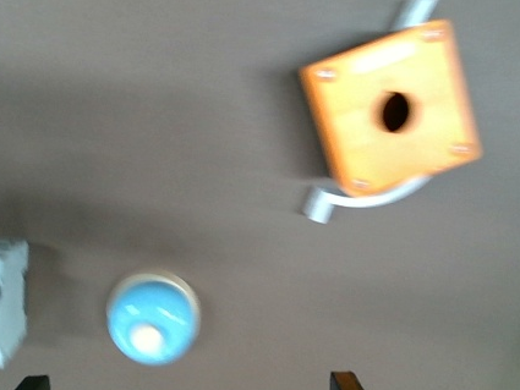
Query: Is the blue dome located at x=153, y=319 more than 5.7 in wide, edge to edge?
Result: No
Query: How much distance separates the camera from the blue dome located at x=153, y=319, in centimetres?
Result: 30.7 cm
